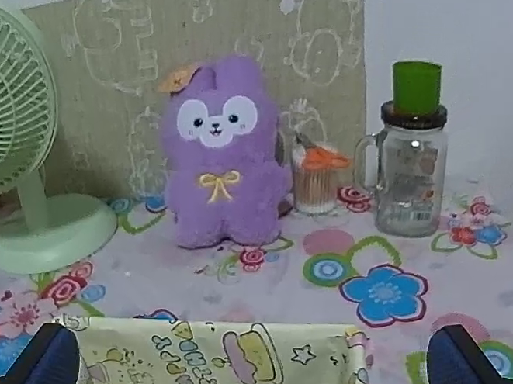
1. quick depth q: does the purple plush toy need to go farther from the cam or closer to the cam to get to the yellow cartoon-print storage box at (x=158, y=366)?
closer
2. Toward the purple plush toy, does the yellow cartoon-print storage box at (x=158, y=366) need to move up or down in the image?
up
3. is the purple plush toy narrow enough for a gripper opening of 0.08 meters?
no
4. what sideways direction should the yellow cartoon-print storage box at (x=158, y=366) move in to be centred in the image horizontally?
right
